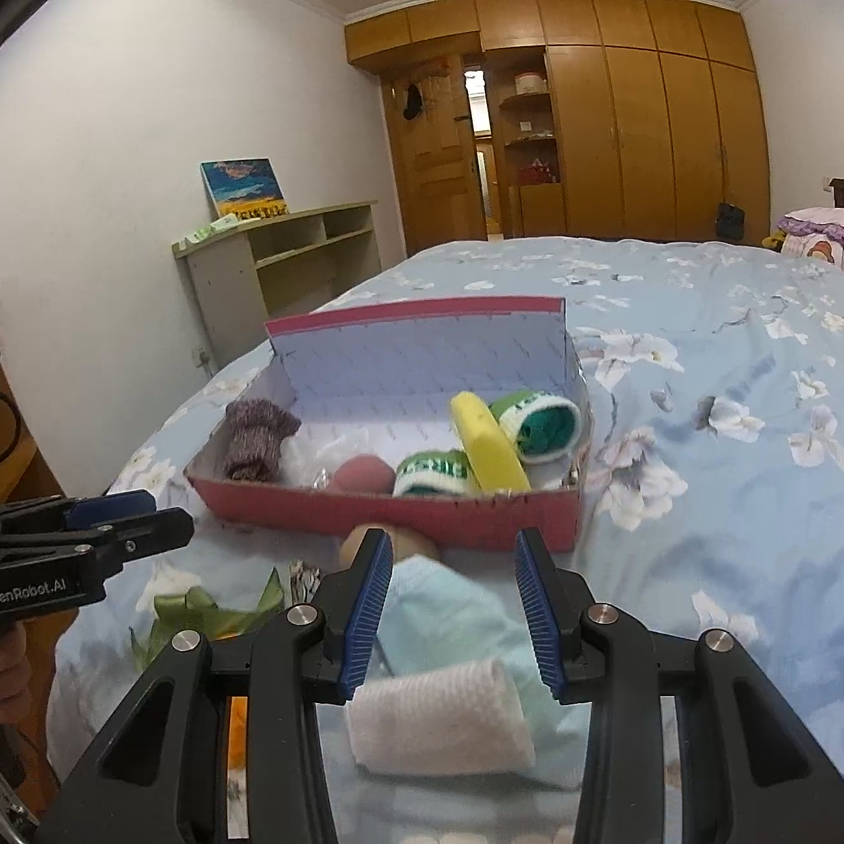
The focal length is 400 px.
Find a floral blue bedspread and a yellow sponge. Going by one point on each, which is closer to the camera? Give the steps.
Floral blue bedspread: pixel (741, 373), depth: about 33.4 cm
Yellow sponge: pixel (489, 449), depth: about 21.1 cm
Comparison: 21.1 < 33.4
Answer: yellow sponge
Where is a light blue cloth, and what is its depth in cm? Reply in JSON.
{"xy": [442, 619], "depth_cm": 16.2}
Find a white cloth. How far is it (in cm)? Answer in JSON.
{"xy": [449, 722], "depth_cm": 12.1}
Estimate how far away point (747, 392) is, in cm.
30.6
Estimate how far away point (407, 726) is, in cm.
12.6
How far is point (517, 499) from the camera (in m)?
0.19
